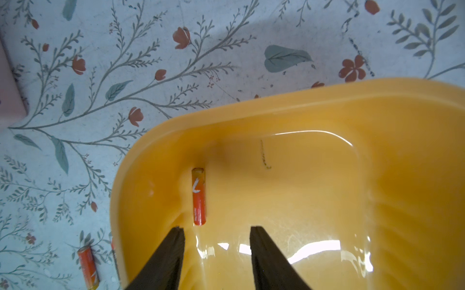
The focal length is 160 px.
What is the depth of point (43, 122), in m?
0.17
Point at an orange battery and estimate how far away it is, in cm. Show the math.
Pixel: (197, 171)
Edges: (198, 167), (200, 225)
Apparent size = sqrt((200 - 198)**2 + (225 - 167)**2) = 58 px
Physical size ~ 4.4 cm
Distance = focal length * physical size / apparent size = 160 * 4.4 / 58 = 12.1 cm
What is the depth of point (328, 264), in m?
0.12
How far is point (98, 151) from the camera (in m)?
0.16
